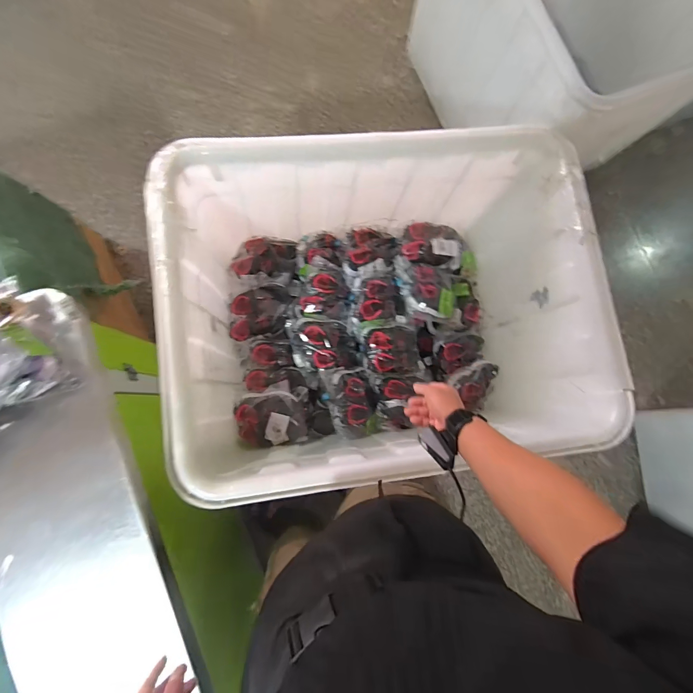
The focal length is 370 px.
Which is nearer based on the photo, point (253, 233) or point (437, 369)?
point (253, 233)

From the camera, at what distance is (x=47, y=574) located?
0.59 metres

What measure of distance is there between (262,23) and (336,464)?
6.039ft

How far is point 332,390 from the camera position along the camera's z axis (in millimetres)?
1044

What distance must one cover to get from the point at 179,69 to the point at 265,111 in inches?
14.24

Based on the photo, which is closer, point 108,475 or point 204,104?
point 108,475

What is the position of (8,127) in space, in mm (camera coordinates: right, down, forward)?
(-1299, -843, 1422)

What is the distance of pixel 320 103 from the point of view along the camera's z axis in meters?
1.49

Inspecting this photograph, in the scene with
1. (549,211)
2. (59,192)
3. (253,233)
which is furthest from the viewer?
(59,192)

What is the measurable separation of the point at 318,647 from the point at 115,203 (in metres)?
1.62

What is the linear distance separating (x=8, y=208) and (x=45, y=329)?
0.46m

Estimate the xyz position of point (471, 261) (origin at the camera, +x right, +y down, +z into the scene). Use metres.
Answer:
(0.423, -0.287, 1.250)

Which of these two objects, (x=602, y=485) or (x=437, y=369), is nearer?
(x=437, y=369)

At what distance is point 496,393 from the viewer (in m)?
1.19

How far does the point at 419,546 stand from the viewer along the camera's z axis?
40.9cm

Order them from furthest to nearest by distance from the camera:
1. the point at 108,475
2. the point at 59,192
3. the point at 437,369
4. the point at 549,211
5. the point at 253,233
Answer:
the point at 59,192, the point at 437,369, the point at 253,233, the point at 549,211, the point at 108,475

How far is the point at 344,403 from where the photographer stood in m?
1.04

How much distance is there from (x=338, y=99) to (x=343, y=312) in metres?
0.96

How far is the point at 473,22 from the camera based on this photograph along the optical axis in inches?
46.53

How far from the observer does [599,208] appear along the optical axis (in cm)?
151.4

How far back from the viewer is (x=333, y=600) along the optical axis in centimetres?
37.1

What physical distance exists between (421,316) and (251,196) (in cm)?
62.8

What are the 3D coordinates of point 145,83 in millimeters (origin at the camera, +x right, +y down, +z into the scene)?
(-779, -1022, 1438)
